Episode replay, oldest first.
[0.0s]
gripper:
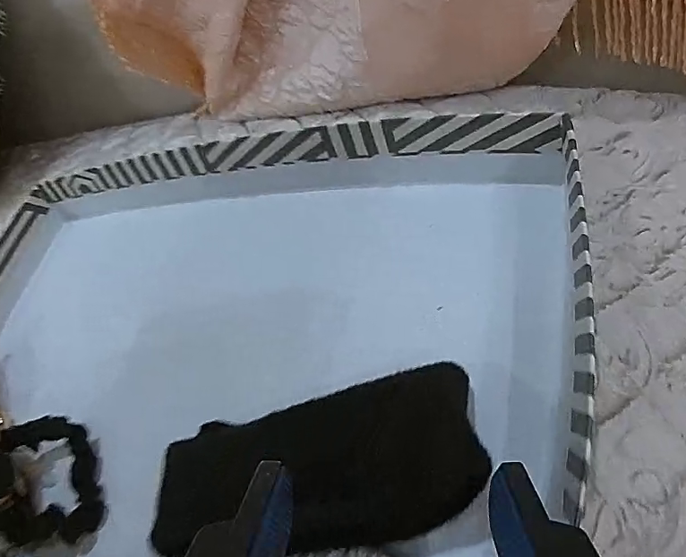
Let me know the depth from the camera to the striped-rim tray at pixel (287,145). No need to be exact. 262 mm
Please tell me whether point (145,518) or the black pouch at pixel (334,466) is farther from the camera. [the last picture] point (145,518)
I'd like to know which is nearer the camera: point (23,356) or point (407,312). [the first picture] point (407,312)
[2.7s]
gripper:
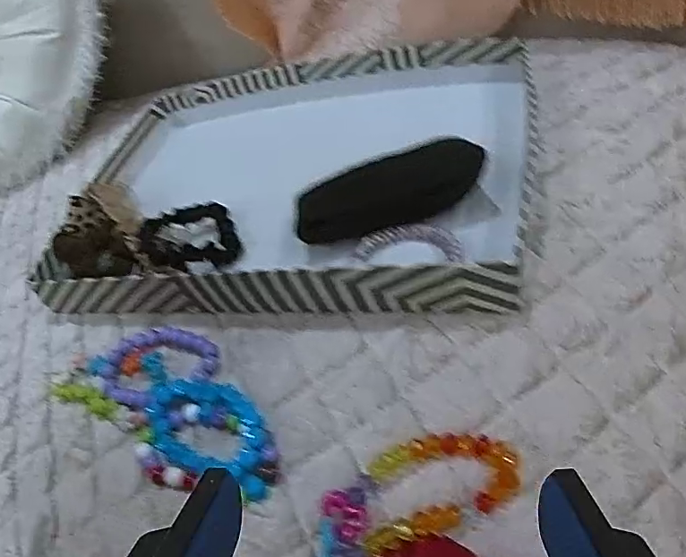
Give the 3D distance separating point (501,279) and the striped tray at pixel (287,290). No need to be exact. 106 mm
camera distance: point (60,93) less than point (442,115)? no
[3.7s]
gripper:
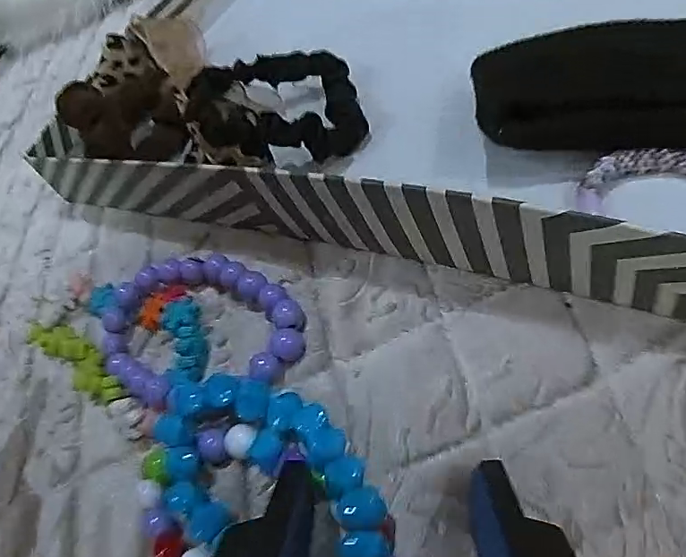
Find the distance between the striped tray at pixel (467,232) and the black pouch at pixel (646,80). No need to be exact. 70 mm
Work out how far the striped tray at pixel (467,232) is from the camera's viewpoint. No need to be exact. 131 mm
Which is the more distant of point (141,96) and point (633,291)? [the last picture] point (141,96)
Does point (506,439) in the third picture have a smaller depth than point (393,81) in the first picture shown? yes
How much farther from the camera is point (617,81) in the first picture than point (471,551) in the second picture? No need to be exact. 81 mm
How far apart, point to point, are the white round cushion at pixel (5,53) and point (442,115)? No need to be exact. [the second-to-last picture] 483 mm
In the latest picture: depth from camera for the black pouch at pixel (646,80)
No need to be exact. 130 mm
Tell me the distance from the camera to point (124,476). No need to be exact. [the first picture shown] 205 mm
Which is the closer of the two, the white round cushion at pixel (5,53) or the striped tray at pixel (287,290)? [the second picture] the striped tray
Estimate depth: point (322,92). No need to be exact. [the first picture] 324 mm
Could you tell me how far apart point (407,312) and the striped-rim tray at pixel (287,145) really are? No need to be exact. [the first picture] 106 mm
